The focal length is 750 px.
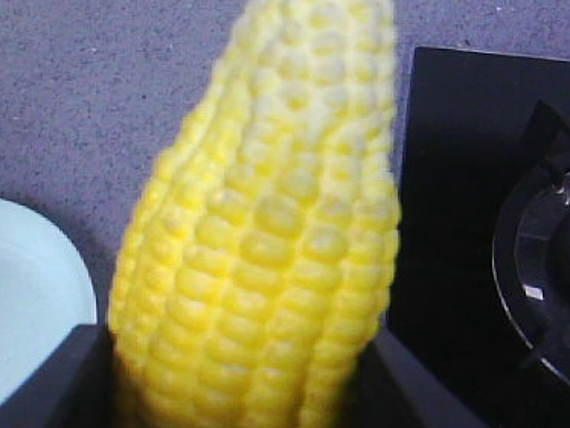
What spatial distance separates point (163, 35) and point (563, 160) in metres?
0.304

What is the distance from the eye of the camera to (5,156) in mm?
527

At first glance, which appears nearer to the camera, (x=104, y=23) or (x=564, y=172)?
(x=564, y=172)

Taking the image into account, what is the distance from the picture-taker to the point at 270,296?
0.332 feet

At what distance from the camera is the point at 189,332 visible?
0.336 feet

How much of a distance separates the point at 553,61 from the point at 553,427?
266mm

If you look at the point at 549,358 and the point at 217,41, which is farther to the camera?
the point at 217,41

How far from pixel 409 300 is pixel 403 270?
0.021m

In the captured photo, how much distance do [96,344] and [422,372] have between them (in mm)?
45

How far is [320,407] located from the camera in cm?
10.8

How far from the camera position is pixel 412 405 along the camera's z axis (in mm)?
94

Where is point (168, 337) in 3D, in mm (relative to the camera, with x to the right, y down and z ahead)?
(-16, 17, 104)

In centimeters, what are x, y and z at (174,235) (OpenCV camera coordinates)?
(-1.5, 0.3, 10.5)

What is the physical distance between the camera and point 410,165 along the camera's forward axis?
0.516 m

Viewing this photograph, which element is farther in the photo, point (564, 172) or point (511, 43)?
point (511, 43)

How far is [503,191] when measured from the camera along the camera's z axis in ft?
1.651

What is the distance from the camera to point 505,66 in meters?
0.558
